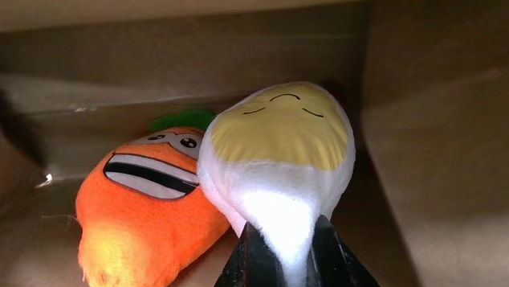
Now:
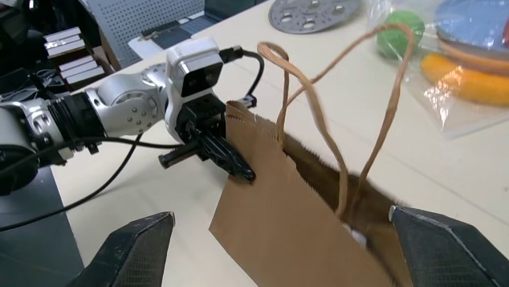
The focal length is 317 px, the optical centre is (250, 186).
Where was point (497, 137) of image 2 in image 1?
out of view
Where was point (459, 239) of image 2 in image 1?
on the gripper
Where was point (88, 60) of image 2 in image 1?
out of view
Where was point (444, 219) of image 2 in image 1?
on the gripper
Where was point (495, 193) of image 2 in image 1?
out of view
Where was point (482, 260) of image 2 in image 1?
on the gripper
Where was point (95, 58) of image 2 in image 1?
out of view
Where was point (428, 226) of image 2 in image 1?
on the gripper
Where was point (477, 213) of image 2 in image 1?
out of view
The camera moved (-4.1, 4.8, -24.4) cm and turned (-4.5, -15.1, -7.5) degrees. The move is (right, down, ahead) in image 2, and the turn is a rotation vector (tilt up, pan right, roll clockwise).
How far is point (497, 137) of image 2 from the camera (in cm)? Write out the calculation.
Match in image 1: out of view, so can't triangulate
Depth by eye ≈ 40.3 cm
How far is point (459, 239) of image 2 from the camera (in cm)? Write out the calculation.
Match in image 1: it moves with the camera, so can't triangulate
Depth by eye ≈ 7.0 cm
